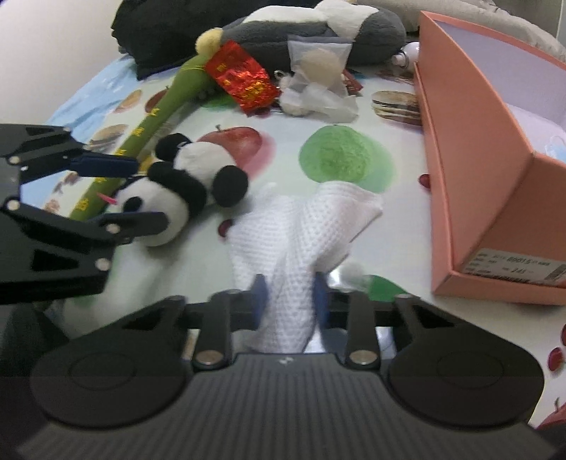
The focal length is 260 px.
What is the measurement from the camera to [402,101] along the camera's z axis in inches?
11.71

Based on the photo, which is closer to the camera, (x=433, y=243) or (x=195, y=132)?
(x=433, y=243)

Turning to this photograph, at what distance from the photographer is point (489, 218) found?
93 mm

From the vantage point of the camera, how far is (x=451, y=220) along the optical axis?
14.8 cm

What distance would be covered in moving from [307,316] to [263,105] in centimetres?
26.0

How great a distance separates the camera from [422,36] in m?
0.255

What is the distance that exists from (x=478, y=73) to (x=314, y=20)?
11.13 inches

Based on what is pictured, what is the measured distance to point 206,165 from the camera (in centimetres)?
19.5

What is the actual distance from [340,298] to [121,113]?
49.6 cm

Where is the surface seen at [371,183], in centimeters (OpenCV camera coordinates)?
(7.2, -3.0, 21.9)

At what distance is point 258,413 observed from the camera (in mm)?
40

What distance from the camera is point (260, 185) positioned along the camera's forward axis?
0.756 ft

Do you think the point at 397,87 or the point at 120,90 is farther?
the point at 120,90

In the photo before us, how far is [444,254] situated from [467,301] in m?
0.044

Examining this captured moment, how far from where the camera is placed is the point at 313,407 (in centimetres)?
4.1

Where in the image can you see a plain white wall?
(53, 46)

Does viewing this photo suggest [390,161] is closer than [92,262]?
No

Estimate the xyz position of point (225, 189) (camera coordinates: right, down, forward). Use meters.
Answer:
(-0.046, -0.022, 0.190)
